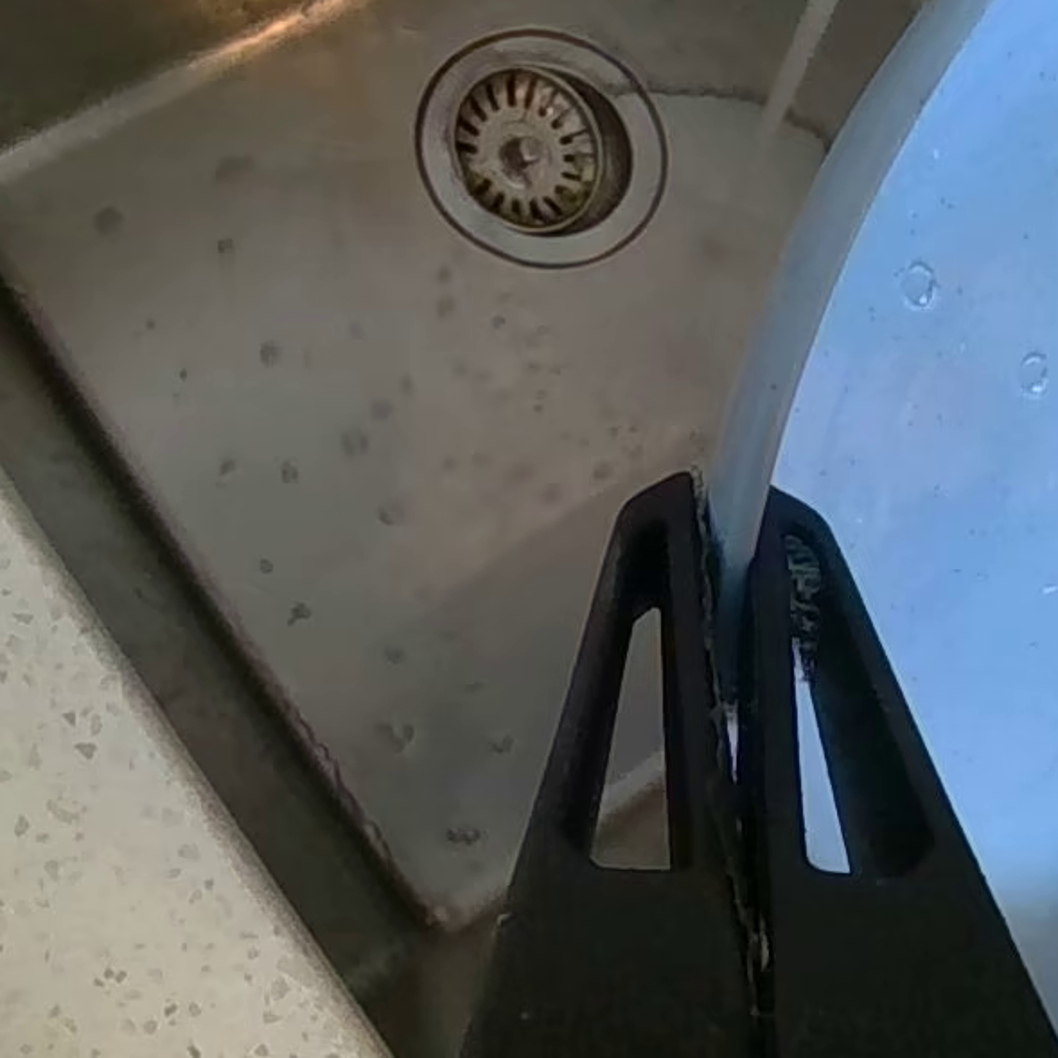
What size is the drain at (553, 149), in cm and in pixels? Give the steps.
Physical size ≈ 12.0 cm
Edges: (417, 149), (665, 149)
Size in pixels = 665 - 417 = 248 px
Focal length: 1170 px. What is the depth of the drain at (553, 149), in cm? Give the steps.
Depth = focal length × physical size / size in pixels = 1170 × 12.0 / 248 = 56.6 cm
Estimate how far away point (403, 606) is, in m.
0.491
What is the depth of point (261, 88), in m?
0.510
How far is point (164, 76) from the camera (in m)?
0.496
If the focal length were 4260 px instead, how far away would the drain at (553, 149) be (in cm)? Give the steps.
Depth = focal length × physical size / size in pixels = 4260 × 12.0 / 248 = 206.1 cm
